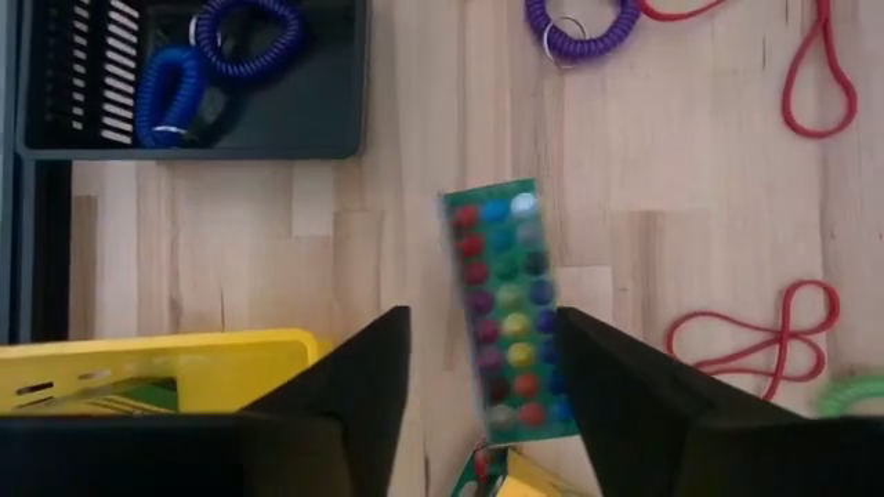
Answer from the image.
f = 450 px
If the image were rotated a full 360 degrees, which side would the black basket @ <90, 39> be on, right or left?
left
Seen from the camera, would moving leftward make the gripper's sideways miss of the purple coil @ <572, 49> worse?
yes
